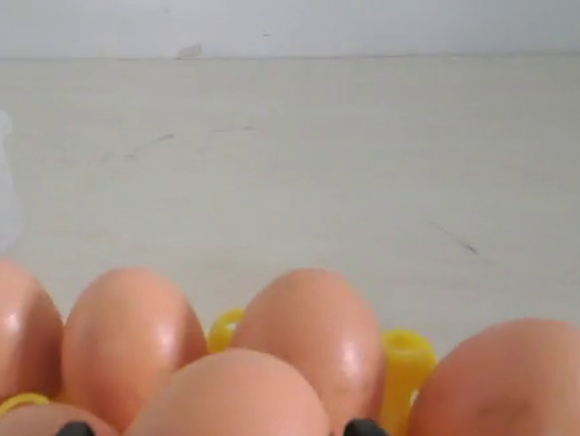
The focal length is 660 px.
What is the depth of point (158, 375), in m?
0.172
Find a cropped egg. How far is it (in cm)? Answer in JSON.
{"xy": [134, 331], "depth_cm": 17.2}
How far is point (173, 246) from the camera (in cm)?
31.1
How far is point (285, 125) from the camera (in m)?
0.397
